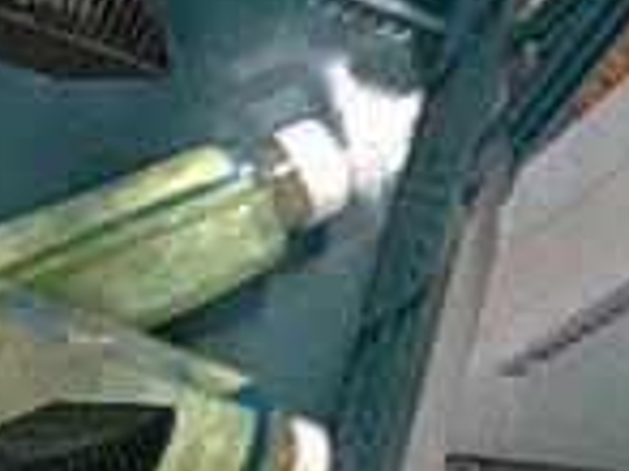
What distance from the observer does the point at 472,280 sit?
0.798 ft

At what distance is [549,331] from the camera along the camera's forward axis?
0.529 metres

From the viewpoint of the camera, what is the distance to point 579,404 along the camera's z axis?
63.9 centimetres

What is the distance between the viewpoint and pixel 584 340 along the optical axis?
53.6 centimetres

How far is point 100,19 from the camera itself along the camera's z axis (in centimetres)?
17.5

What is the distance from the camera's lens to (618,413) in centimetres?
65.3

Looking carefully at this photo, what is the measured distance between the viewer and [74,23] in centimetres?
16.8

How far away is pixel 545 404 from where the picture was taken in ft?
2.085

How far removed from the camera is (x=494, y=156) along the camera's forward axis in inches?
9.71
